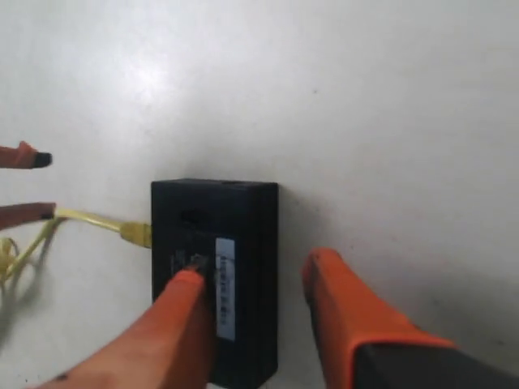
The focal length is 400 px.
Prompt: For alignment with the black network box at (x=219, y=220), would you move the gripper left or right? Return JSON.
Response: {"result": "left"}

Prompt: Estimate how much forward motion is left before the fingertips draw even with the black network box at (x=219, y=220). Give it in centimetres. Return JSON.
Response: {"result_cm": 4.2}

